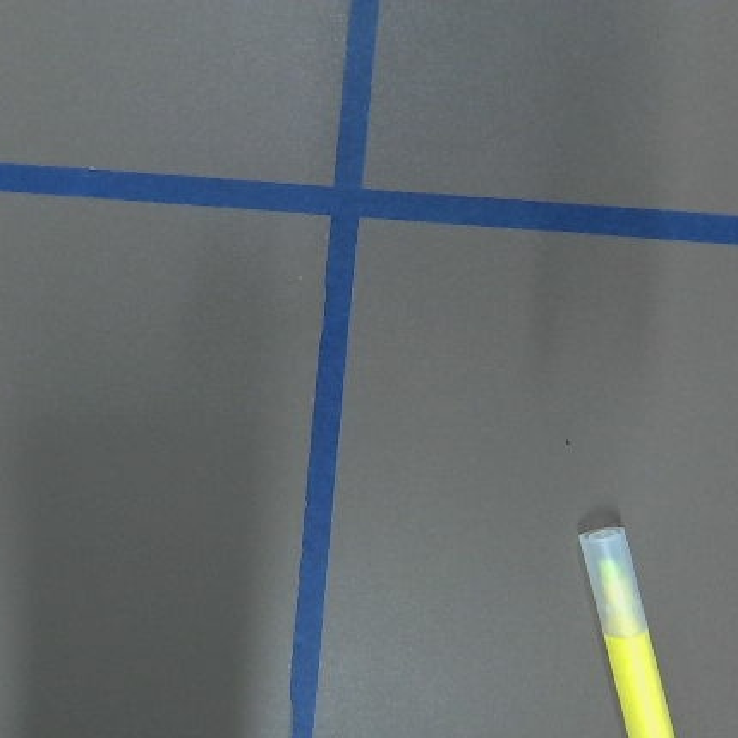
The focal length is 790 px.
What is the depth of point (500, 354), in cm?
28.5
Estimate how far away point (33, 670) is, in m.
0.299
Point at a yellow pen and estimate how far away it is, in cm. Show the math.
Pixel: (608, 556)
Edges: (614, 683), (658, 673)
Size in the image = √((658 − 614)² + (683 − 673)²) = 45 px
True size ≈ 1.6 cm
Depth = focal length × true size / size in the image = 790 × 1.6 / 45 = 28.1 cm
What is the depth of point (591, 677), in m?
0.290
